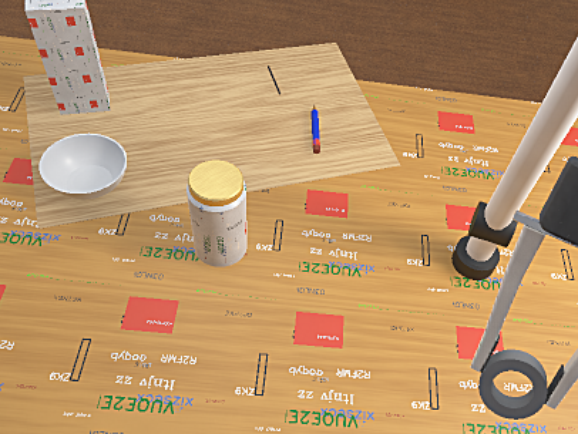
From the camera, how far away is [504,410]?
17.57 inches

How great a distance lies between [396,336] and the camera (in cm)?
83.1

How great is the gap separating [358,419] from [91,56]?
2.274 feet

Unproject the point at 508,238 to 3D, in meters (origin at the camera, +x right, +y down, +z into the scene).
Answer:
(0.309, 0.030, 0.815)

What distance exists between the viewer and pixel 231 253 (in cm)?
86.8

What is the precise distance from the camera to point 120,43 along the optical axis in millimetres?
2652

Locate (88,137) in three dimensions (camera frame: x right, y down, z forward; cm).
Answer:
(-31.2, -12.3, 98.6)

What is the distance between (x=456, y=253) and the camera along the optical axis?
0.90 meters

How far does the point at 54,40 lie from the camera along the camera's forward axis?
0.96m

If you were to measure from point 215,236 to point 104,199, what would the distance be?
233mm

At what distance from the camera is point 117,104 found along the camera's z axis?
1098 mm

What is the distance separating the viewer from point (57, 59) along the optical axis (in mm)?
990

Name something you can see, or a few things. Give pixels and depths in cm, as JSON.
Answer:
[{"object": "jar", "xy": [218, 212], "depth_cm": 78.9}, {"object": "bowl", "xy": [83, 165], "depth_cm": 99.5}, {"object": "box", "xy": [69, 50], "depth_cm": 98.2}]

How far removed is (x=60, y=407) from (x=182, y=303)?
0.662 ft
